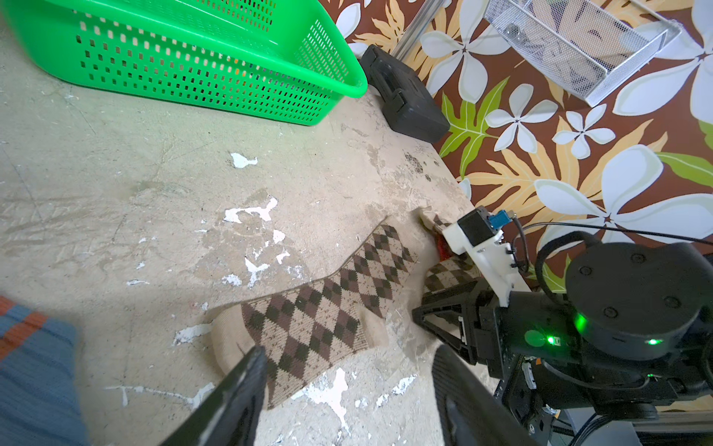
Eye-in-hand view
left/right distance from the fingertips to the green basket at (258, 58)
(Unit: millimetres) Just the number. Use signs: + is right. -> -92
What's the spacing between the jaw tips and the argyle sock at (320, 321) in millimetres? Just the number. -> 157
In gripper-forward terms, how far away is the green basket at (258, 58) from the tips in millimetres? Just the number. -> 219
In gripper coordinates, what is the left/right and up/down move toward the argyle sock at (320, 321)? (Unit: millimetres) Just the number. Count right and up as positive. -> [-32, -105]
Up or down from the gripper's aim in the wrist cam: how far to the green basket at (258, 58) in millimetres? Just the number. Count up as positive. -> 109
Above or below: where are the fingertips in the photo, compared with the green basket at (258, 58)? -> below
